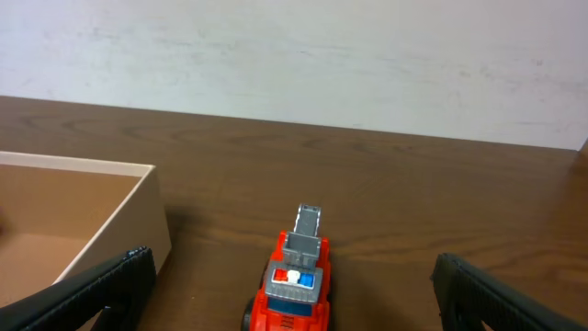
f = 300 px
Tell me whether the hand should shift up or down, as the wrist camera sees it, to point at the truck at (x=293, y=290). Tell me briefly. Going by the hand-eye camera, the hand must shift toward the truck at (x=293, y=290) down.
If the gripper moves 10 centimetres in the direction it points, is it still short of the truck at (x=293, y=290), or not? True or false? False
Q: lateral offset of the truck at (x=293, y=290) from the end effector's fingertips. (in centimeters) Tell me briefly. Taken left-right from the claw, the truck at (x=293, y=290) is located 0.1 centimetres right.
